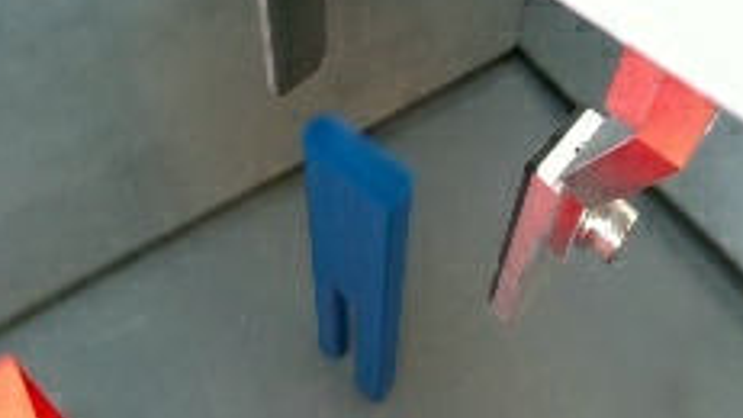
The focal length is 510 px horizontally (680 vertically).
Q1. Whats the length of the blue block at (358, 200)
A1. about 3.9 inches

